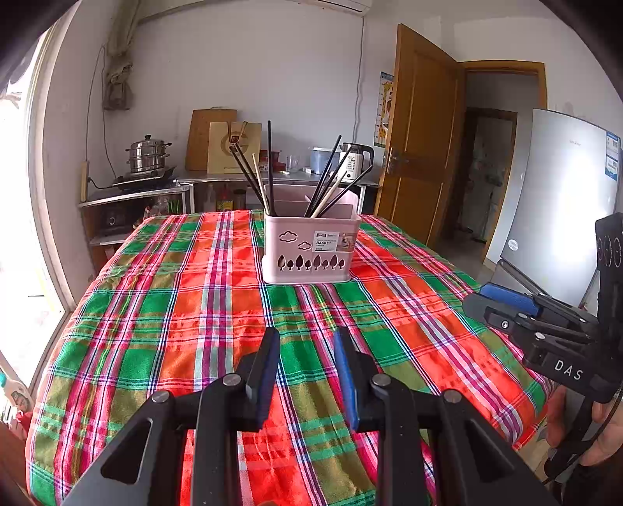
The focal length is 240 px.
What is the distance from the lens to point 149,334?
0.806ft

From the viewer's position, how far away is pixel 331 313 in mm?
326

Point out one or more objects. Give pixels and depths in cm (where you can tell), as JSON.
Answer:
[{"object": "fridge", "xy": [561, 202]}, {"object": "steamer pot", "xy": [148, 154], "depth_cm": 102.8}, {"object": "pink utensil basket", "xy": [310, 249], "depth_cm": 36.5}, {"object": "plaid tablecloth", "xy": [187, 311], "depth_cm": 29.1}, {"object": "wooden door", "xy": [421, 132], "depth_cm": 131.8}]

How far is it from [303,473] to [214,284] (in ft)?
0.946

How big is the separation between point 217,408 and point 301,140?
1802 millimetres

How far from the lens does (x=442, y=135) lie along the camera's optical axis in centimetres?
139.7

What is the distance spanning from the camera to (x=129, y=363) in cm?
20.1

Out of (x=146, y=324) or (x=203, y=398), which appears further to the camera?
(x=146, y=324)

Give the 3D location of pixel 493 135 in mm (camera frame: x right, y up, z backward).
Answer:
(2604, 1934, -2195)

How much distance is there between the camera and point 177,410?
0.061 meters

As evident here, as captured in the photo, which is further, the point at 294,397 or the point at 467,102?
the point at 467,102

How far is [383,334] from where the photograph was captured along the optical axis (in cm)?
30.1

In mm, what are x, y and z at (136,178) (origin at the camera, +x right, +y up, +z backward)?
(-945, 518, -985)

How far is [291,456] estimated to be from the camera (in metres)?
0.156

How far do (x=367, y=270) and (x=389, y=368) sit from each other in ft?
0.720

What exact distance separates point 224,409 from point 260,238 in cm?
47.7

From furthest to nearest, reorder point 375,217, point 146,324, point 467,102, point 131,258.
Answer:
1. point 467,102
2. point 375,217
3. point 131,258
4. point 146,324

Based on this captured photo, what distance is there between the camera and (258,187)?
322mm
